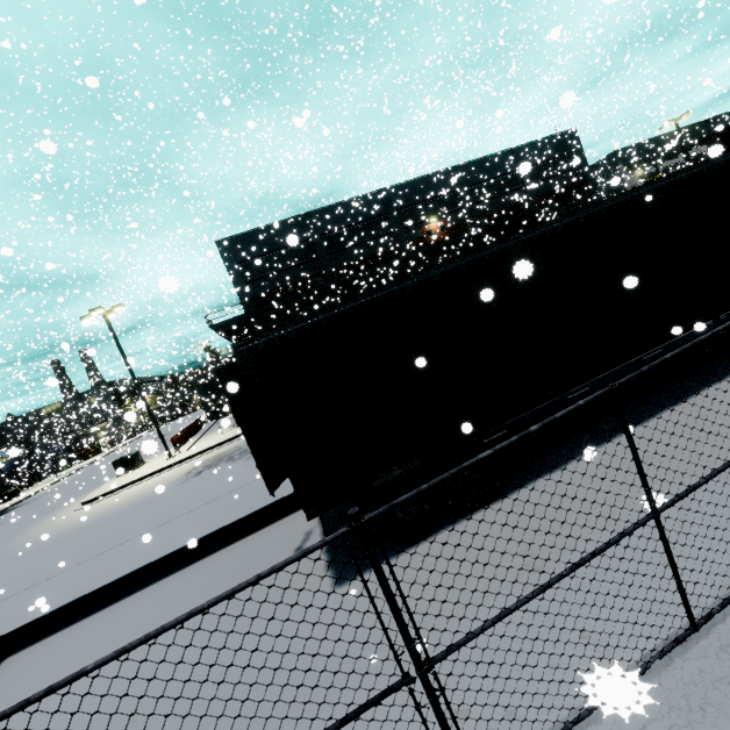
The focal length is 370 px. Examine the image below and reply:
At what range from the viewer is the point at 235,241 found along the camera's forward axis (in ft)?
108

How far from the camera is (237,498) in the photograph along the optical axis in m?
10.3

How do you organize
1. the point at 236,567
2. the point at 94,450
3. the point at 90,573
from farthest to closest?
the point at 94,450, the point at 90,573, the point at 236,567

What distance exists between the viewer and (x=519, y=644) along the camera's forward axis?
337 cm

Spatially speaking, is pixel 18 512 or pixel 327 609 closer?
pixel 327 609

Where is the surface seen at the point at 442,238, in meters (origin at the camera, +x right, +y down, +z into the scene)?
(7.83, -12.89, 37.81)

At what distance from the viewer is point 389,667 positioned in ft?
12.8

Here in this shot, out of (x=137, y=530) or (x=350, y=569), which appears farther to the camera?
(x=137, y=530)

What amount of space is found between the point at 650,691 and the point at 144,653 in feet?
22.5

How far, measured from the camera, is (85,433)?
234 feet

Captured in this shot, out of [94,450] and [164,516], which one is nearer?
[164,516]

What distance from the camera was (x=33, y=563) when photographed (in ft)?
43.2

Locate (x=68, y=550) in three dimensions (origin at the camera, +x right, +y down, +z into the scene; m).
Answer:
(-10.42, 6.47, 12.98)

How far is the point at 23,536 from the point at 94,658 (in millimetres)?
18220

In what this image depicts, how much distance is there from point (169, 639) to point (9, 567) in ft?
42.8

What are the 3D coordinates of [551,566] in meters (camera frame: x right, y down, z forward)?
(2.15, 2.32, 4.31)

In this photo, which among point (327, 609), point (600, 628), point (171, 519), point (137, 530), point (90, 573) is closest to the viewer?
point (600, 628)

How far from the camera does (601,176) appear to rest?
66.8m

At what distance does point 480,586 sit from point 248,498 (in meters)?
7.05

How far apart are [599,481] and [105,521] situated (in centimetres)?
1753

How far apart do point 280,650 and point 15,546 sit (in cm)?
1994

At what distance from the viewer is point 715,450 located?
5322mm

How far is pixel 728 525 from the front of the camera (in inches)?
146
